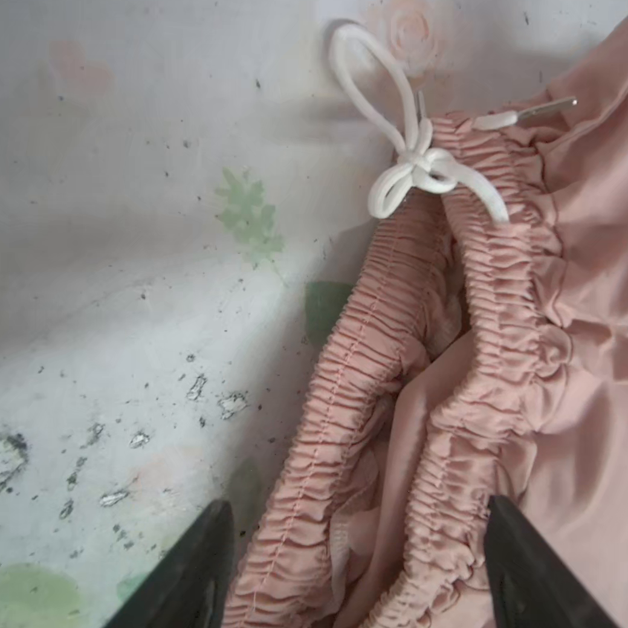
Question: What lateral offset separates the pink garment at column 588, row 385 from the gripper's fingertips? No need to be exact. Tell me briefly.
Answer: Best guess: 3in to the right.

Question: What is the depth gap between the gripper fingertips and the pink garment, along the approach direction only? No need to be exact. Tell me briefly.
Answer: Close to 2in.

